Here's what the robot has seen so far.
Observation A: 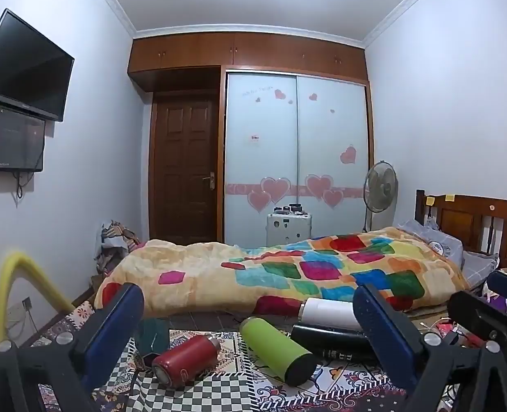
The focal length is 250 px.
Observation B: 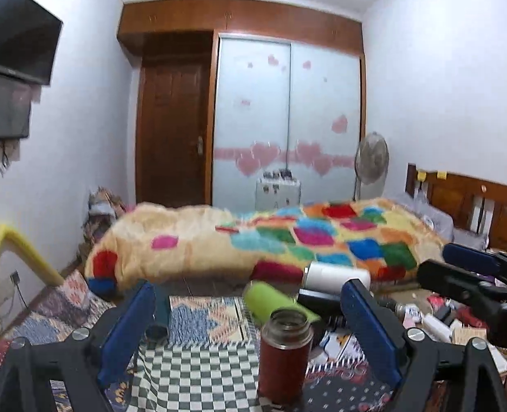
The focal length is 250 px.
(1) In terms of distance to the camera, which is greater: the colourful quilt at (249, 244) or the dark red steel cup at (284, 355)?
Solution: the colourful quilt
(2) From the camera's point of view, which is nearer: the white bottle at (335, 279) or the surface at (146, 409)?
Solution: the surface at (146, 409)
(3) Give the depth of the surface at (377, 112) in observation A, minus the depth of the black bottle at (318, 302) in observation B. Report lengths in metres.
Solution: 1.84 metres
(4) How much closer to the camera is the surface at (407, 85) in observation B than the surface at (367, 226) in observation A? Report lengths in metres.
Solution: 0.58 metres
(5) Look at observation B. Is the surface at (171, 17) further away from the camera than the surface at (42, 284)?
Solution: yes
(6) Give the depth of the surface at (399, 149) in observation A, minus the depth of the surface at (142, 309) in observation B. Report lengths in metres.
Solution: 1.83 metres
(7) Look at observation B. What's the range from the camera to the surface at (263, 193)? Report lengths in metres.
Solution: 2.01 metres
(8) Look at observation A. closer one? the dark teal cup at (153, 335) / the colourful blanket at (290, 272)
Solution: the dark teal cup
